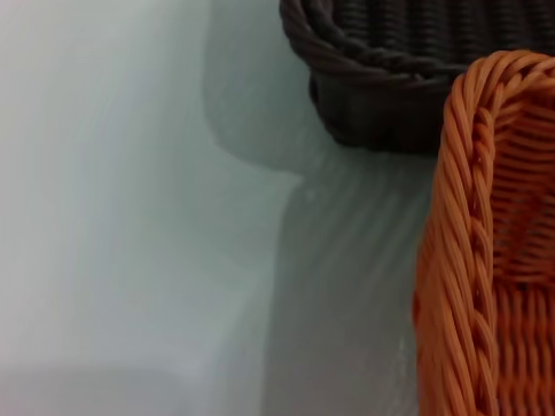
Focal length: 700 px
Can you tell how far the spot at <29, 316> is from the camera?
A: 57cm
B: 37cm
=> B
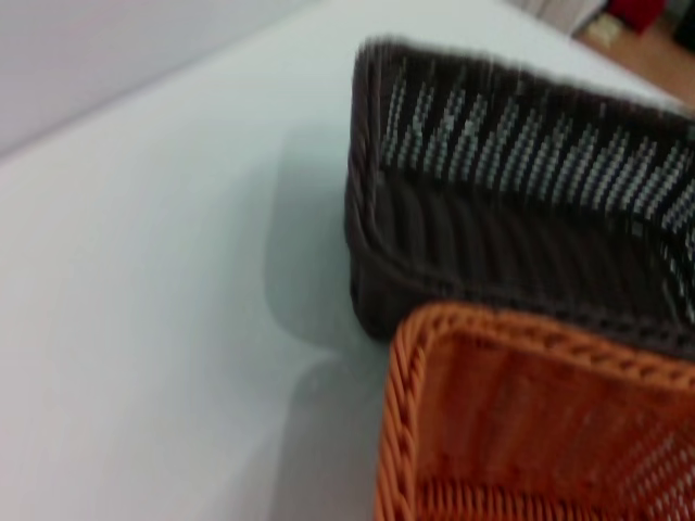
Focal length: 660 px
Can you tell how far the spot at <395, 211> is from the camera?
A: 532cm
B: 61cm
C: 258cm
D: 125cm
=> B
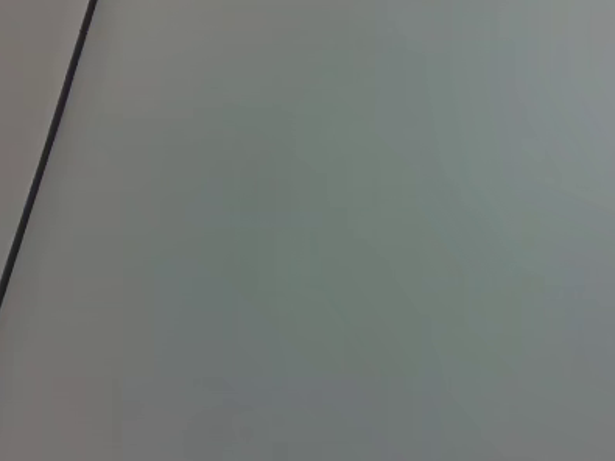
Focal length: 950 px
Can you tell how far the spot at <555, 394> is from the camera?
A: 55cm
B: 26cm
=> A
